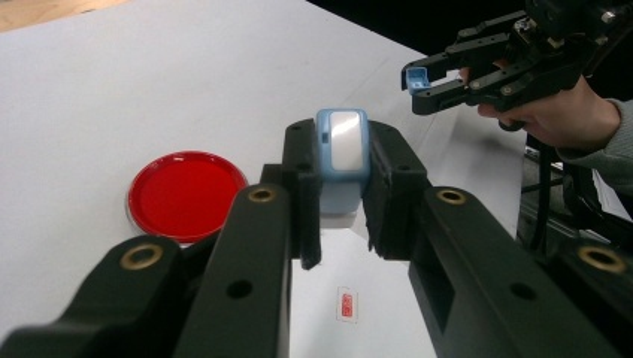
Which is nearer to the camera, would you say: the blue stamp at x=341, y=158 or the spot at pixel x=214, y=45?
A: the spot at pixel x=214, y=45 B: the blue stamp at x=341, y=158
=> B: the blue stamp at x=341, y=158
What's the straight distance from the spot at pixel x=600, y=193 over to the blue stamp at x=341, y=158?
A: 483 cm B: 159 cm C: 277 cm D: 92 cm
=> D: 92 cm
Which of the two, the spot at pixel x=418, y=220 or the spot at pixel x=594, y=290, is further from the camera?
A: the spot at pixel x=594, y=290 B: the spot at pixel x=418, y=220
=> B: the spot at pixel x=418, y=220
Between the spot at pixel x=418, y=220 and the spot at pixel x=594, y=290, how far is it?
A: 7 cm B: 2 cm C: 4 cm
=> C: 4 cm
Which is further off, the spot at pixel x=232, y=48 or the spot at pixel x=9, y=108?
A: the spot at pixel x=9, y=108 B: the spot at pixel x=232, y=48
=> B: the spot at pixel x=232, y=48
Estimate the distance between the camera and the spot at pixel x=487, y=194.
A: 21 cm B: 31 cm
=> B: 31 cm
depth from camera for the spot at pixel x=600, y=193
A: 793 cm B: 360 cm C: 74 cm D: 164 cm
=> C: 74 cm
